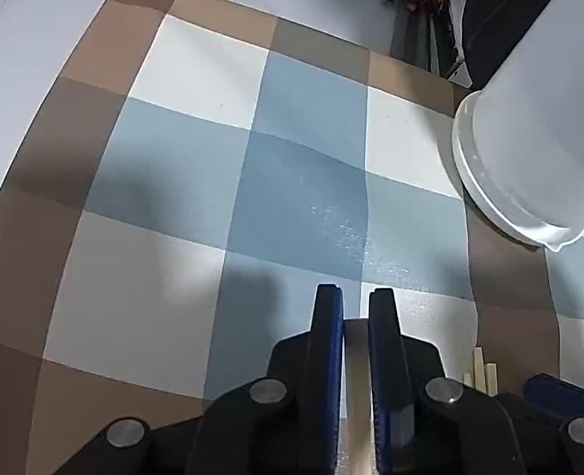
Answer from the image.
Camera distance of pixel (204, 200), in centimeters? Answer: ~19.8 centimeters.
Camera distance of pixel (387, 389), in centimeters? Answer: ~8.4 centimeters.
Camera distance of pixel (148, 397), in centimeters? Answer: ~16.0 centimeters.
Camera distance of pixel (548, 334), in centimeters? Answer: ~22.9 centimeters.
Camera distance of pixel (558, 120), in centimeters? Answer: ~17.9 centimeters.
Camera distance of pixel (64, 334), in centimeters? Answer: ~15.7 centimeters.
